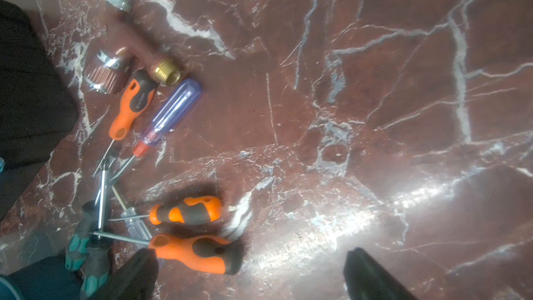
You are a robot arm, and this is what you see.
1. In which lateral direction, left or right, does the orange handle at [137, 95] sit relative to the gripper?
Left
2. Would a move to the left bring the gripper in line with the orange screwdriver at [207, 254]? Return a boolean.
True
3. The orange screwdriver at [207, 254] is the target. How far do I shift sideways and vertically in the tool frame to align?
1.6 inches to the left, then 4.0 inches down
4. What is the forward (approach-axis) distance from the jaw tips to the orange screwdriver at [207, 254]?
Approx. 3.0 inches
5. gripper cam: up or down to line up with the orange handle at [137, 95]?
Up
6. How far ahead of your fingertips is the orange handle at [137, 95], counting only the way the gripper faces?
Approx. 6.0 inches
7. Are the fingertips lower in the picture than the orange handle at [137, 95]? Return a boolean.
True
